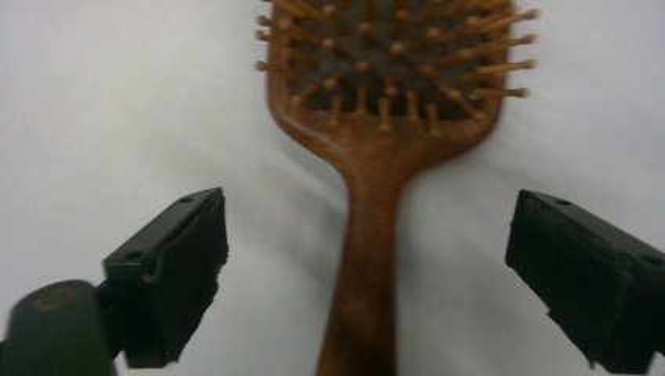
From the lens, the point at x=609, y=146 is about 0.13 m away.
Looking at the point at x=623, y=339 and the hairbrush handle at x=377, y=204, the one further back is the hairbrush handle at x=377, y=204.
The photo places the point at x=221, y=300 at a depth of 0.13 m.
